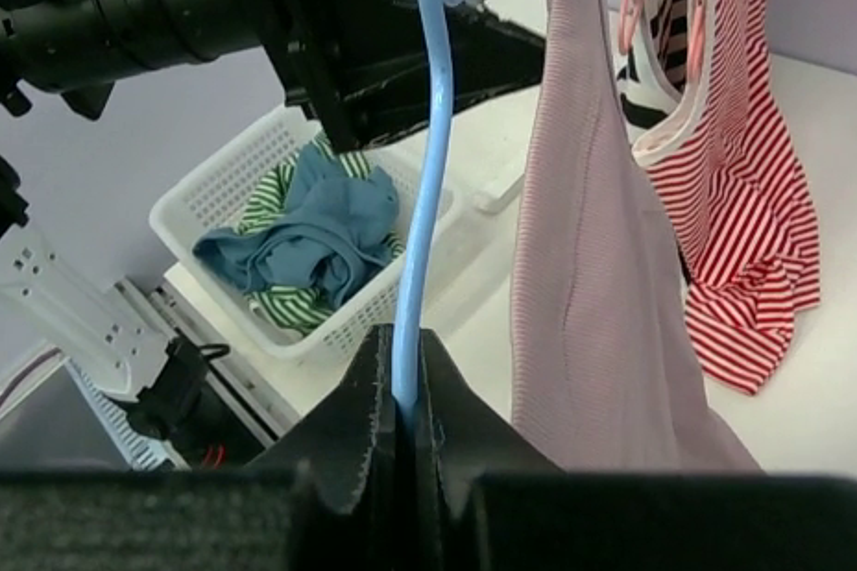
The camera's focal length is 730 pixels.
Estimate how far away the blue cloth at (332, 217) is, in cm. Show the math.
Actual size ≈ 20.9 cm
Edge pixels: (248, 292), (384, 172)
Size in the image = √((384 - 248)² + (292 - 172)²) = 181 px
Depth = focal length × actual size / size in the image = 730 × 20.9 / 181 = 84.3 cm
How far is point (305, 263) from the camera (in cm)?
76.5
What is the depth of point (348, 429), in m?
0.088
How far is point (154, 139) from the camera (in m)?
0.934
